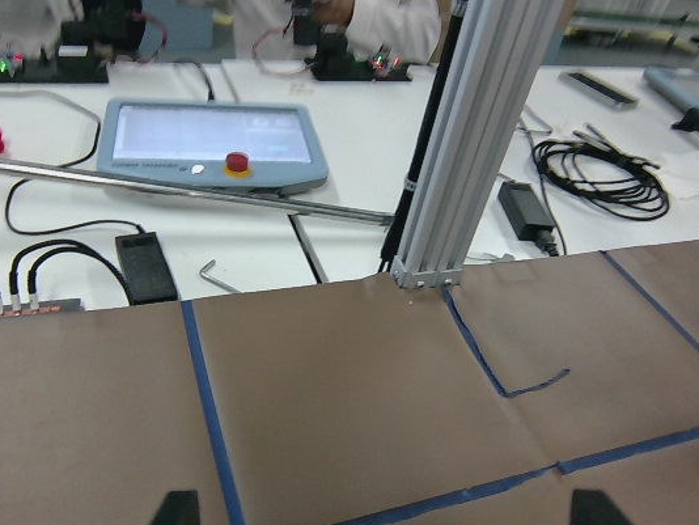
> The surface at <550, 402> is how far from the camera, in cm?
That's 52.6 cm.
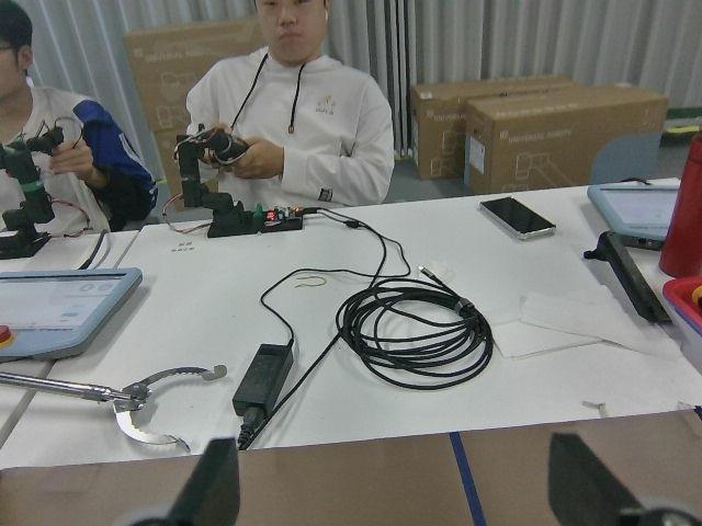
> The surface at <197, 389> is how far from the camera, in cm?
That's 68.0 cm.
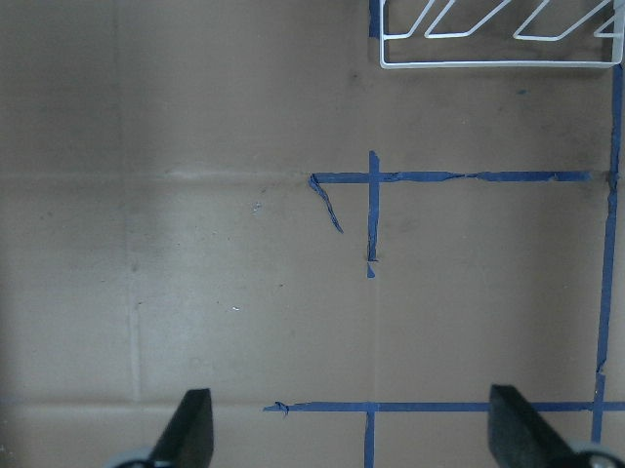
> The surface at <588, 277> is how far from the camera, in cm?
That's 46.0 cm.
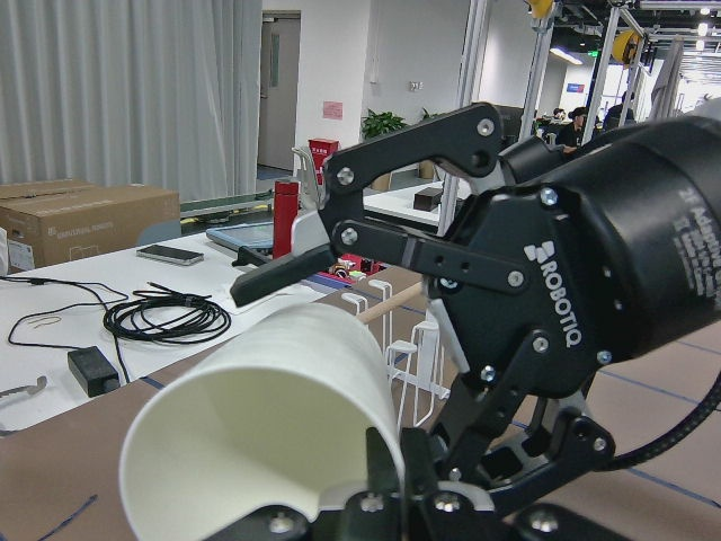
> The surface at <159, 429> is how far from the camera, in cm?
That's 16.9 cm.
